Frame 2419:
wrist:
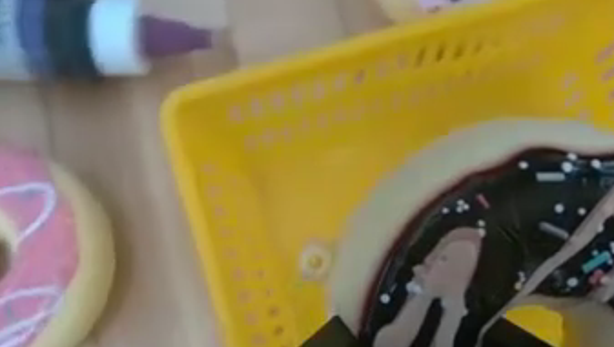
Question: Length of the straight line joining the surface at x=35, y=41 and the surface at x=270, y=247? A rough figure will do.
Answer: Approx. 106 millimetres.

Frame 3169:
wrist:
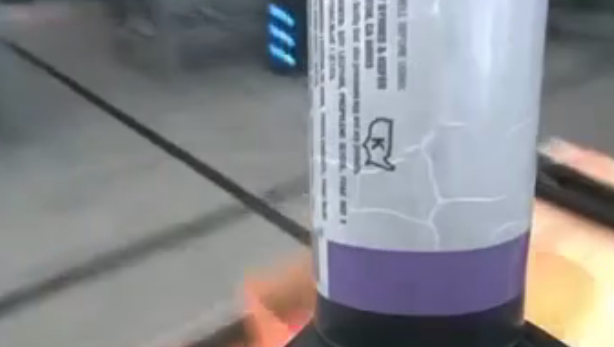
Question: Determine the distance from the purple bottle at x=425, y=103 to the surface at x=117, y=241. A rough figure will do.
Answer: Approx. 2398 millimetres.

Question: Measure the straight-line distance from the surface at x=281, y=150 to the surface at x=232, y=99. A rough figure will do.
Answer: Approx. 822 millimetres.

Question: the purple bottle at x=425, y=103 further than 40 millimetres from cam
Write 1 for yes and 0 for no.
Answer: 1

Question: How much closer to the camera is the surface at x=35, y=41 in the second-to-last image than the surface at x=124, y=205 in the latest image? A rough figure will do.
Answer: 2382 millimetres.

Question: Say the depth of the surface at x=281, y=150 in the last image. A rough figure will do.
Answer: Approx. 3082 millimetres.

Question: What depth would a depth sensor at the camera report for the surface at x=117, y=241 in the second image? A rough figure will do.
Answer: Approx. 2339 millimetres.

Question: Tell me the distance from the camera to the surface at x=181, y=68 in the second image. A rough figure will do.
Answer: Approx. 4237 millimetres.

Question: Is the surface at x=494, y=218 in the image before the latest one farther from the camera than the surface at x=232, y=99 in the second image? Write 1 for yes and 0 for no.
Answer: 0

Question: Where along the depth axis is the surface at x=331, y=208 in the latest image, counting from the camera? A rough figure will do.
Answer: Approx. 84 millimetres.

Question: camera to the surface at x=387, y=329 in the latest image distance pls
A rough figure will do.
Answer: Approx. 80 millimetres.

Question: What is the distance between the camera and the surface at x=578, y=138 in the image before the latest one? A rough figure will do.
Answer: Approx. 93 millimetres.

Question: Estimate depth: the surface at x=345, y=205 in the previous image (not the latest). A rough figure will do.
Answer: Approx. 228 millimetres.

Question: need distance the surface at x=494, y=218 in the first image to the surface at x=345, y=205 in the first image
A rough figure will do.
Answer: Approx. 141 millimetres.

